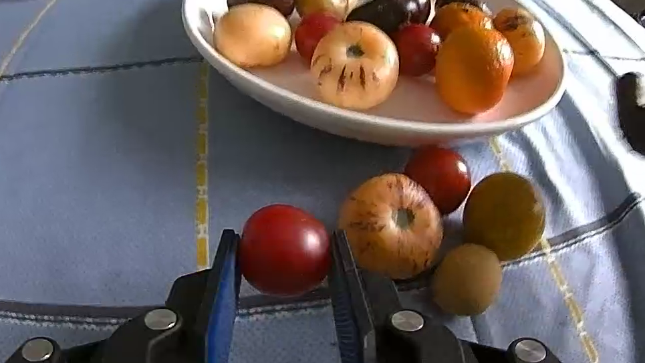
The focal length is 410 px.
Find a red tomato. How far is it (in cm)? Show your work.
Pixel: (284, 251)
Edge pixels: (277, 294), (292, 207)
Apparent size = sqrt((292 - 277)^2 + (294 - 207)^2) = 88 px
True size ≈ 2.5 cm
Distance = focal length * true size / apparent size = 410 * 2.5 / 88 = 11.6 cm
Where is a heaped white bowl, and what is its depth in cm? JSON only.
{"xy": [410, 125], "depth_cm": 16.4}
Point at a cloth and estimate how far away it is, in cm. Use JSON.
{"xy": [24, 173], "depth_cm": 18.4}
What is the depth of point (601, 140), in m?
0.213
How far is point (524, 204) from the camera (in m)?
0.147
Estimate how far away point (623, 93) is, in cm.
12.8
